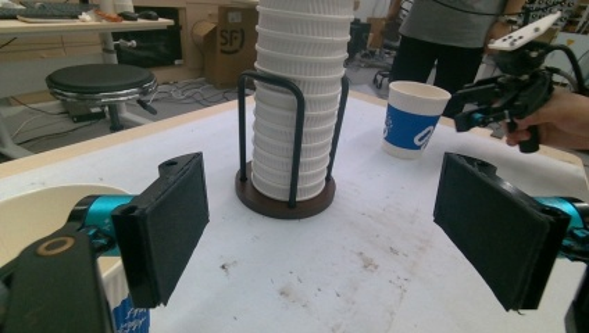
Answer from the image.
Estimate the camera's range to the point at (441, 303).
224 mm
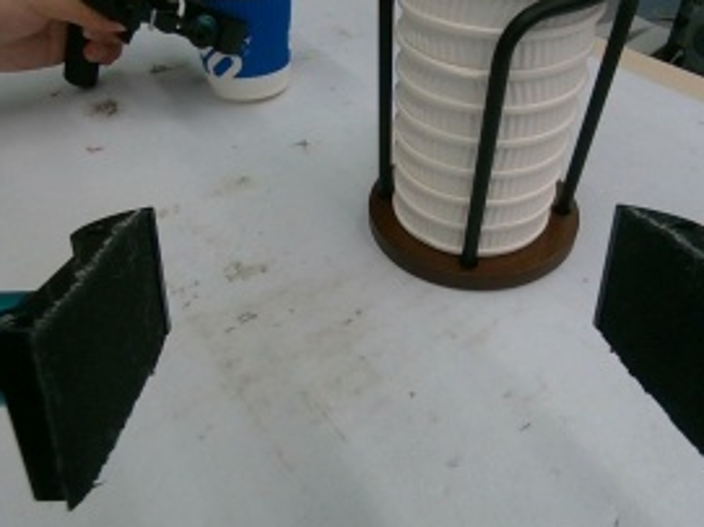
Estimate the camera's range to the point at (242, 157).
352 mm
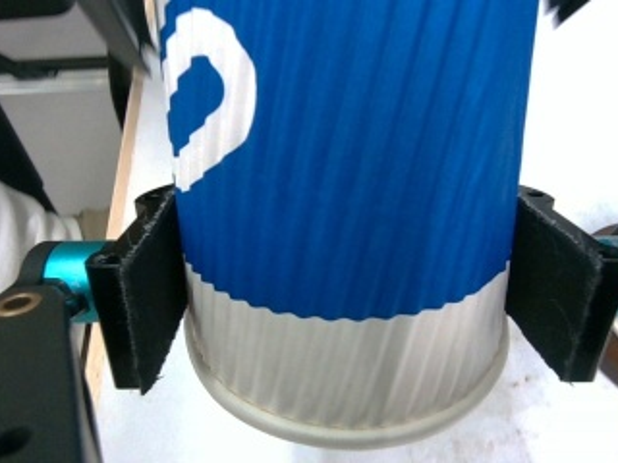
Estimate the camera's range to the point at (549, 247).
86 mm
